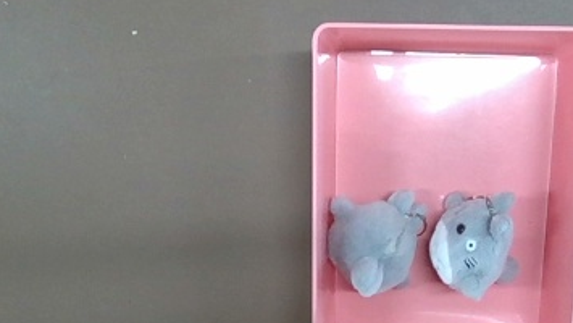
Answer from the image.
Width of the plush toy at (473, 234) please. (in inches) about 3.0 inches
